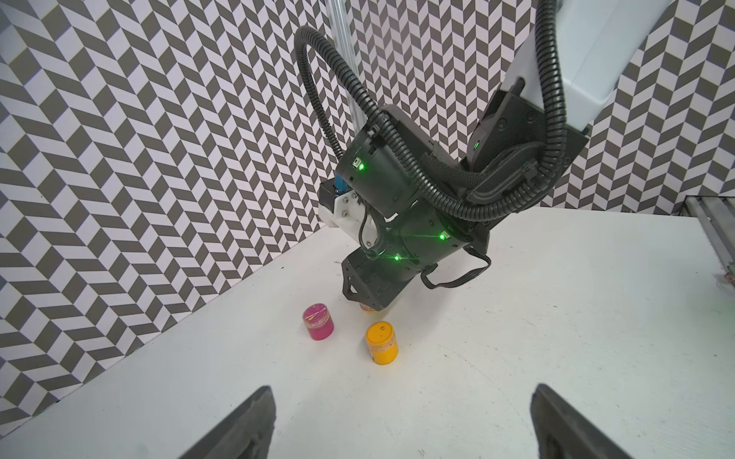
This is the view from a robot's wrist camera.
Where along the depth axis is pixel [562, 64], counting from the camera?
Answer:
156 mm
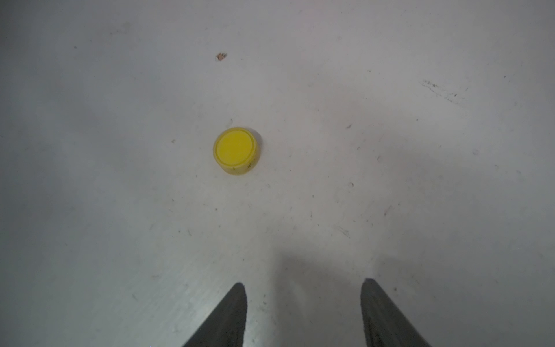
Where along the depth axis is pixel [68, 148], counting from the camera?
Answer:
164 mm
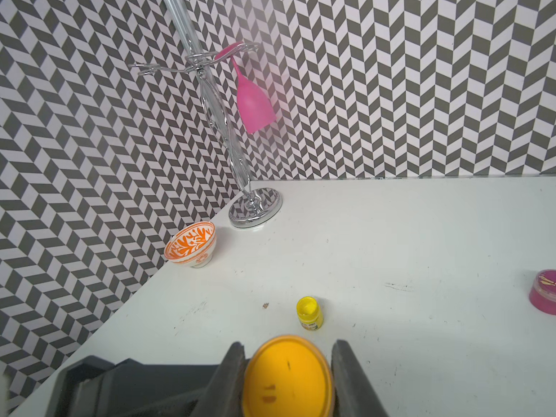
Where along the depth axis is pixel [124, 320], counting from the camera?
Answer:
461 mm
